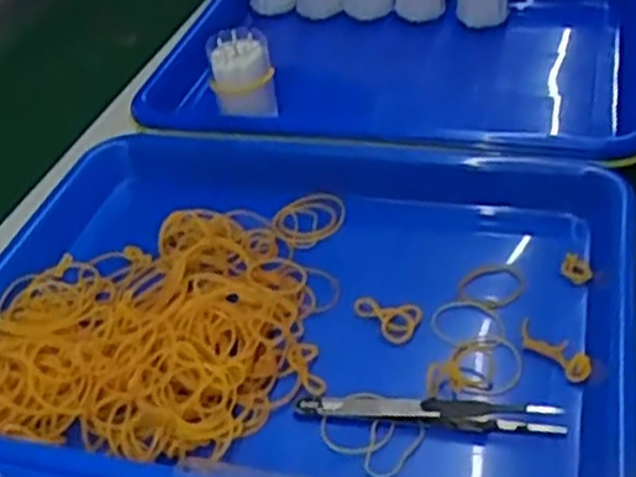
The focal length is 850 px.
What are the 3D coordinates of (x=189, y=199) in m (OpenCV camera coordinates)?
(-0.082, -0.025, 0.541)

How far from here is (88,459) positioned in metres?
0.351

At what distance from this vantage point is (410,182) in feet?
1.621

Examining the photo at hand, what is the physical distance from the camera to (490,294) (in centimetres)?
43.9

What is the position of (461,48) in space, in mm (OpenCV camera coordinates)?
(107, -142, 643)

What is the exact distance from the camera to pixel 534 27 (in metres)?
0.674

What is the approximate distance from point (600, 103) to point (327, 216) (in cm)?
20.9

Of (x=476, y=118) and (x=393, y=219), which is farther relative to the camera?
(x=476, y=118)

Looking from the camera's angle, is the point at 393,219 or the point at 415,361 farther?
the point at 393,219

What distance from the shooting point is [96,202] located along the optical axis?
1.733 feet

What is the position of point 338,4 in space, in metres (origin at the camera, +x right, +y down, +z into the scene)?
(0.016, -0.182, 0.663)

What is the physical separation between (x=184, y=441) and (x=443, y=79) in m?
0.376

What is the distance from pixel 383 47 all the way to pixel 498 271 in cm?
26.7

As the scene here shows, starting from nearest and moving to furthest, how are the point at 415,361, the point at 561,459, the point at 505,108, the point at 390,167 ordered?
the point at 561,459, the point at 415,361, the point at 390,167, the point at 505,108

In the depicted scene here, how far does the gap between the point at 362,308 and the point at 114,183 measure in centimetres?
18.9

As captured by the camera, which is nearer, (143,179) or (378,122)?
(143,179)

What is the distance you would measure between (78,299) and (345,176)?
6.61 inches

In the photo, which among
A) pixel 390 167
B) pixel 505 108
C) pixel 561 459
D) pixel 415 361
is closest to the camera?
pixel 561 459

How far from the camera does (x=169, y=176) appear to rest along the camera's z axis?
0.540m

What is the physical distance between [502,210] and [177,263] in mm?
184

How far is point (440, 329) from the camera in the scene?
0.421m

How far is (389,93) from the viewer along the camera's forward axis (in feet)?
2.193

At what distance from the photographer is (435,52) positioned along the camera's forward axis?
64.4 cm
